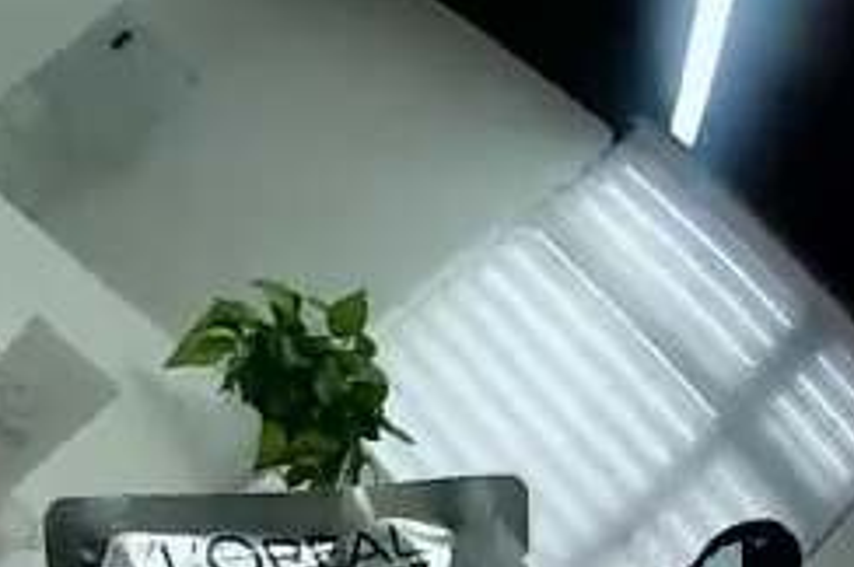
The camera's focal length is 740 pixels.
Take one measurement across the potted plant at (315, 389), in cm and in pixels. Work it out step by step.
Real span ≈ 34.0 cm
Opposite edges: (243, 301), (370, 455)
Apparent span = √((370 − 243)² + (455 − 301)²) = 200 px
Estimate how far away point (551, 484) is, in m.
2.498
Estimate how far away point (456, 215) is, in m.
2.858
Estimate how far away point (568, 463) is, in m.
2.510
